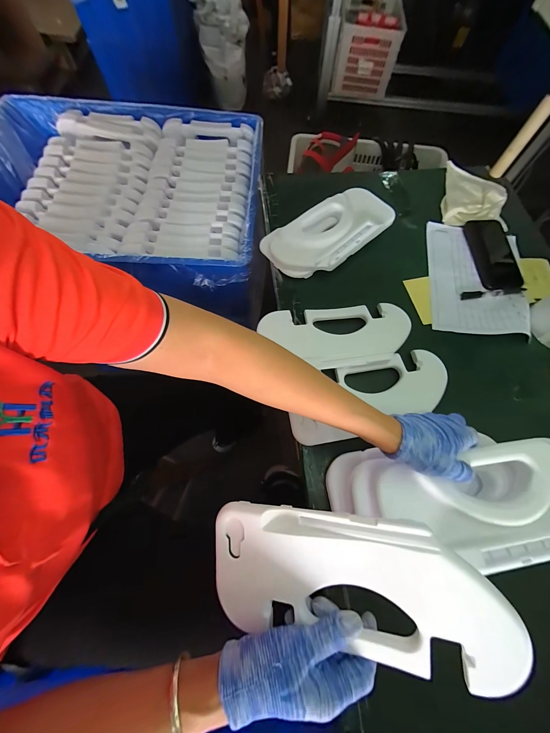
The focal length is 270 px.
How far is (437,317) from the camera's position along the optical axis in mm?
497

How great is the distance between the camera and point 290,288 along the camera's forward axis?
0.512 metres

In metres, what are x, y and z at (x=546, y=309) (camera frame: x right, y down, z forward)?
(0.518, -0.112, 0.497)

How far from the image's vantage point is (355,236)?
50.4 centimetres

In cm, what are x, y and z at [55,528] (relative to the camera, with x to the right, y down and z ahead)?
(-18.7, 13.7, 24.2)

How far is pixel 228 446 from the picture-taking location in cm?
109.7

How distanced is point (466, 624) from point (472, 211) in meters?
0.719

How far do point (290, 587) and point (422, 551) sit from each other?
12.8cm

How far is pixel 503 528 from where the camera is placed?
0.298 meters

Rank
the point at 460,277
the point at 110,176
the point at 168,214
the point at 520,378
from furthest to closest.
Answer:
the point at 110,176
the point at 168,214
the point at 460,277
the point at 520,378

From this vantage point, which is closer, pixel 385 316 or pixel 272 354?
pixel 272 354

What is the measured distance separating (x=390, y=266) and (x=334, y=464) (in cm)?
41.1

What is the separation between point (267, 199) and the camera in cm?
58.9

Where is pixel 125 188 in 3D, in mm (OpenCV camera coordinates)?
(-377, -456, 681)

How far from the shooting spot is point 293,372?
286mm

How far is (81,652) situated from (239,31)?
2.757 metres

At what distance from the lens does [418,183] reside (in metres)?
0.618

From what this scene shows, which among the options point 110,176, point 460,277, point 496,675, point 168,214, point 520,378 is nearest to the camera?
point 496,675

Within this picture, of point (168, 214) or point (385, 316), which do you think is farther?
point (168, 214)

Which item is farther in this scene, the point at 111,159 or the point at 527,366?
the point at 111,159

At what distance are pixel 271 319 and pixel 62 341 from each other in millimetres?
311

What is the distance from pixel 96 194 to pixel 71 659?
0.866 m

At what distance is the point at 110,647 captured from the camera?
34.8cm
